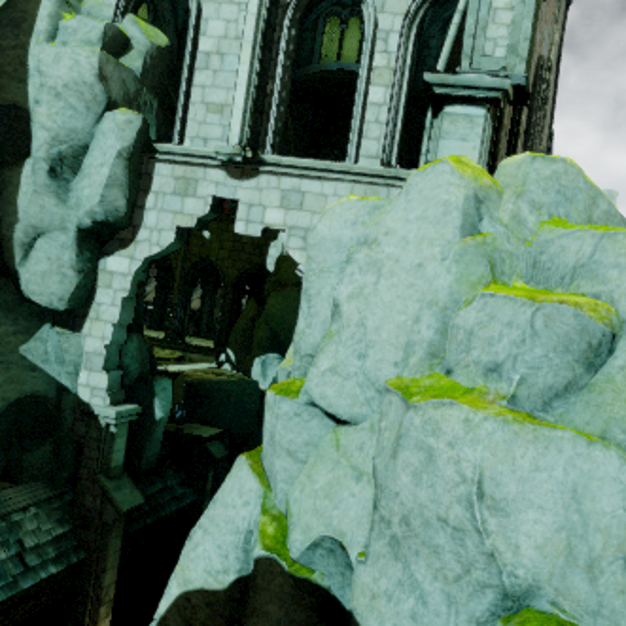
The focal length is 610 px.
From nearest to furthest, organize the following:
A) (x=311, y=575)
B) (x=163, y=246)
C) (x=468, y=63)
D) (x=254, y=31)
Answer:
(x=311, y=575)
(x=468, y=63)
(x=254, y=31)
(x=163, y=246)

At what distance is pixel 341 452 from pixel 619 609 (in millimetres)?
3691

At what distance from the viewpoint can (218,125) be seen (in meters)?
15.2

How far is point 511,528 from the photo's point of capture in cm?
506

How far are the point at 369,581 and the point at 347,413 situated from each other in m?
2.08

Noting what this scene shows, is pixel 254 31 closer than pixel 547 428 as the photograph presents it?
No

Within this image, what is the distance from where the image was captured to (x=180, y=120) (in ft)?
50.4

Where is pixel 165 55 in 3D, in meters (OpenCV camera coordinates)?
(-3.62, -6.68, 16.61)

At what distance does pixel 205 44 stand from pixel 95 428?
9728 mm

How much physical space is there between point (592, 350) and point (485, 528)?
2002 mm

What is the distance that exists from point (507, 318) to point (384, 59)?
9670 millimetres

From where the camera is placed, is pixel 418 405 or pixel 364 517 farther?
pixel 364 517

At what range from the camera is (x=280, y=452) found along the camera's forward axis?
327 inches

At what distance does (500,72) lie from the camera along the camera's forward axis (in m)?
8.03

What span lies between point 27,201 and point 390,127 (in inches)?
334

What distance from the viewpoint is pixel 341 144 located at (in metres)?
30.9

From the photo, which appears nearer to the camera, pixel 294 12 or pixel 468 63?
pixel 468 63

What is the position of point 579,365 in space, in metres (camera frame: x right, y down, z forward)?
(2.65, 0.53, 5.61)

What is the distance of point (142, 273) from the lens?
52.7 feet

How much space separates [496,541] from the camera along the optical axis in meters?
5.06

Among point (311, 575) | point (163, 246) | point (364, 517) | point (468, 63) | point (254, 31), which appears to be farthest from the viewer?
point (163, 246)

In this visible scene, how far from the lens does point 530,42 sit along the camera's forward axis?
317 inches

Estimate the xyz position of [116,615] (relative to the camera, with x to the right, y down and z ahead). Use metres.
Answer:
(-5.78, 9.33, 20.14)
